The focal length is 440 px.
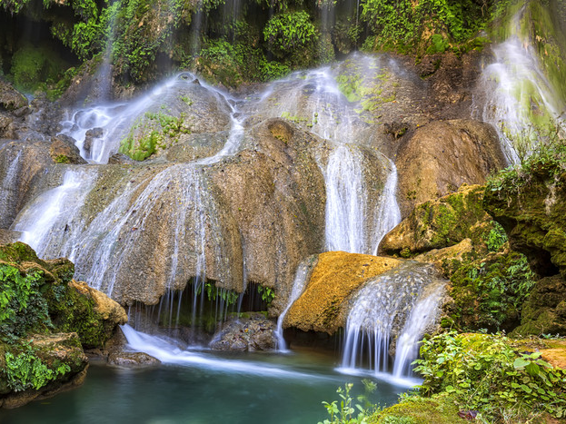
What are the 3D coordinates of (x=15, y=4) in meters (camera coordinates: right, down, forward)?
(-13.23, -10.31, 21.74)

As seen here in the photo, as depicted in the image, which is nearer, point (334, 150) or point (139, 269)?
point (139, 269)

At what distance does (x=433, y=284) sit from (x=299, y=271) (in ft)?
11.4

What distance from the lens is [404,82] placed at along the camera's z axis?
63.0ft

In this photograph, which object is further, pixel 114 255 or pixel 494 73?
pixel 494 73

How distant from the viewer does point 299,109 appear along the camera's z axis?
18652mm

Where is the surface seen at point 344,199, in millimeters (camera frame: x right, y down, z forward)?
(1820, -374, 12854)

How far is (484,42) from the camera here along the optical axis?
734 inches

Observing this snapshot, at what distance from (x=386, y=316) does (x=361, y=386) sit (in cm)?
167

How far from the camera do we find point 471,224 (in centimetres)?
1022

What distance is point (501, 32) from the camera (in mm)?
18947

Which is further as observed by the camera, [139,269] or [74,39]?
[74,39]

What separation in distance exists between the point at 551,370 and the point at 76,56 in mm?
28040

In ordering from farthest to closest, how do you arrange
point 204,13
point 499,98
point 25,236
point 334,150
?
point 204,13
point 499,98
point 334,150
point 25,236

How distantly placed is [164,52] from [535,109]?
16.6 m

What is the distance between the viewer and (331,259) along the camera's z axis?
34.6ft

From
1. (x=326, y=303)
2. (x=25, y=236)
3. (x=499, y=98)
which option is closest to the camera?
(x=326, y=303)

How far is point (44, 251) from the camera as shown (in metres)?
10.5

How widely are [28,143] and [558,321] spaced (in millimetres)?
14982

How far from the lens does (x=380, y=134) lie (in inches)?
626

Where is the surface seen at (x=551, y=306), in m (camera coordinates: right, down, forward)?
(3.29, 1.16, 5.32)

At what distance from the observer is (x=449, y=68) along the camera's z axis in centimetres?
1859

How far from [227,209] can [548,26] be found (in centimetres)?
1657
